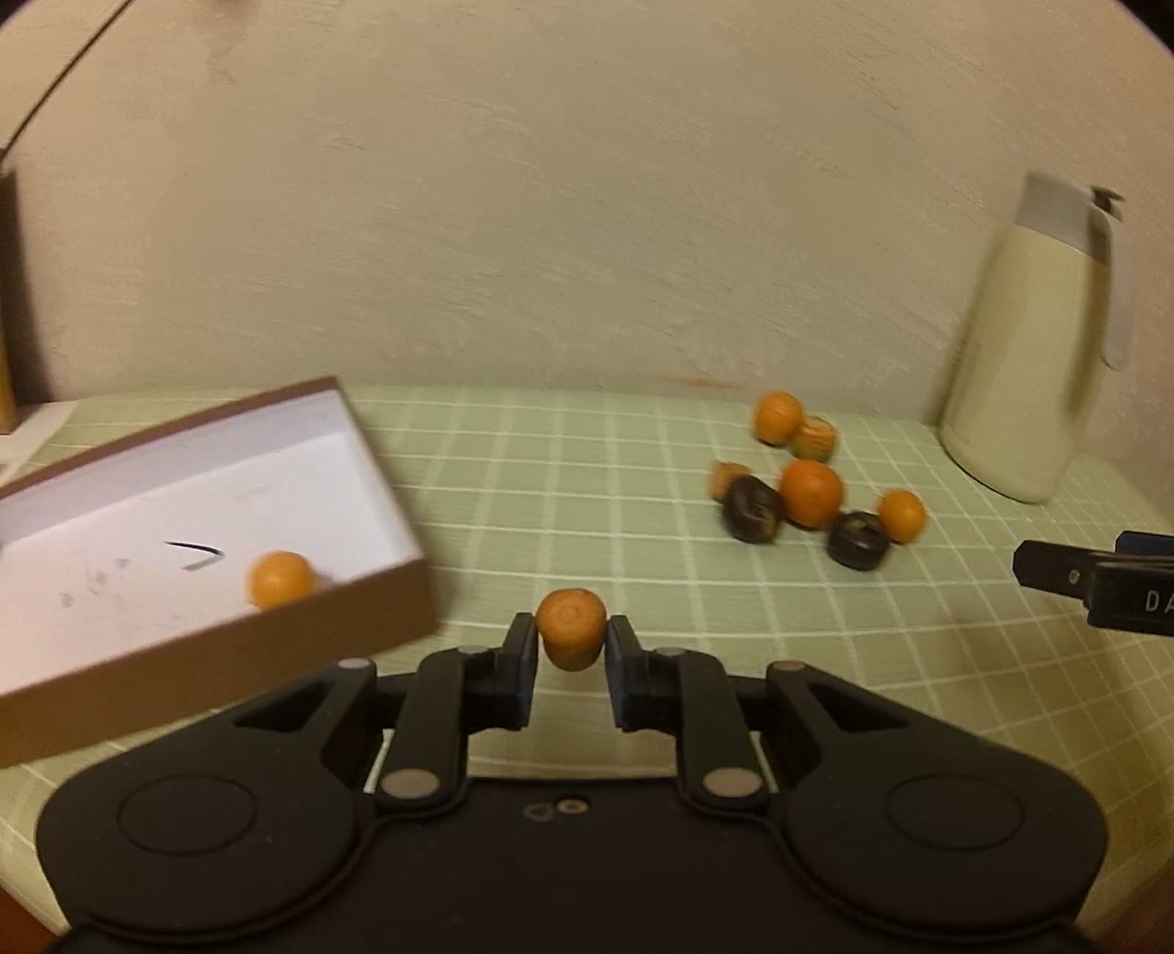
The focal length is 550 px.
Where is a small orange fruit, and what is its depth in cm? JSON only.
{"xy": [571, 630], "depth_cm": 14.1}
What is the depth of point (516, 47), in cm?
29.5
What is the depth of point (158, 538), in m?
0.260
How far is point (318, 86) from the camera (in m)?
0.301
